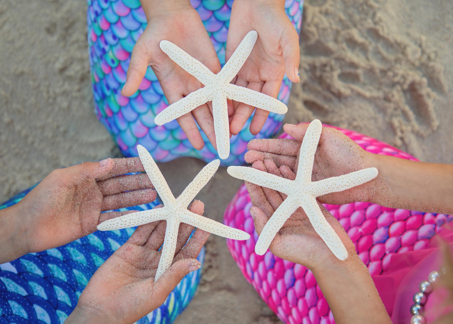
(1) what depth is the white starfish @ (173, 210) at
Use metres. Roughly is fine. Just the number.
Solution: 0.49
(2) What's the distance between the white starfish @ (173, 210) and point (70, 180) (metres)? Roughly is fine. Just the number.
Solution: 0.11
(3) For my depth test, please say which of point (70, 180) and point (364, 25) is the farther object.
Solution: point (364, 25)
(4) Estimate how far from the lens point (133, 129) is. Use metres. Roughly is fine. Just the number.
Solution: 0.62
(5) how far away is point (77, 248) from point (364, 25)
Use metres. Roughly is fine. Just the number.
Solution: 0.50
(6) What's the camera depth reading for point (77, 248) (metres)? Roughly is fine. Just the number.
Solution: 0.54
